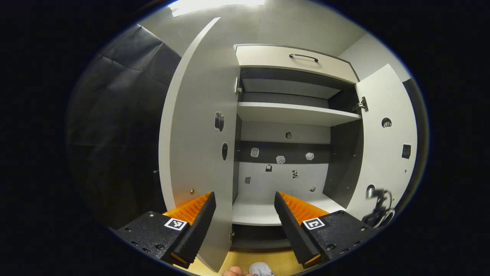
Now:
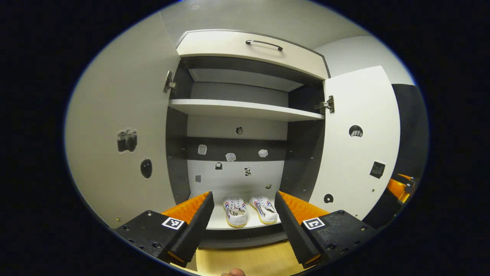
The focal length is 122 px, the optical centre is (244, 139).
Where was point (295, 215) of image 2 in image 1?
on the gripper
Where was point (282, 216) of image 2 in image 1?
on the gripper
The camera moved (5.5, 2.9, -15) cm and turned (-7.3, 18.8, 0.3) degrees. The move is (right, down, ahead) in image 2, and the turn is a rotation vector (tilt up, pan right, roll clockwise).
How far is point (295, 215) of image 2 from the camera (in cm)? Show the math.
Match in image 1: it moves with the camera, so can't triangulate
Estimated depth ≈ 8.6 cm
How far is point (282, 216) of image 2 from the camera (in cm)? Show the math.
Match in image 1: it moves with the camera, so can't triangulate
Estimated depth ≈ 9.9 cm
